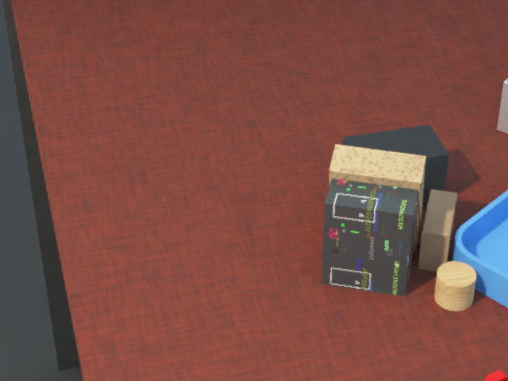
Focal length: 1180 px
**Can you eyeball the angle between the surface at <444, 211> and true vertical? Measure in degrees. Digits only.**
90

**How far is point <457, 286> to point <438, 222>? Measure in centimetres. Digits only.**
6.9

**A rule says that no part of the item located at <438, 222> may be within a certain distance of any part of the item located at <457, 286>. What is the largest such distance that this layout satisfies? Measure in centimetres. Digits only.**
1.6

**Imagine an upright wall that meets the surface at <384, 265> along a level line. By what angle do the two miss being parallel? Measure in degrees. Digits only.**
0

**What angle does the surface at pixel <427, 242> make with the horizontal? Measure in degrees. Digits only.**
90

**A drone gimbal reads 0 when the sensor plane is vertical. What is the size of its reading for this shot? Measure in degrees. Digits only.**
37

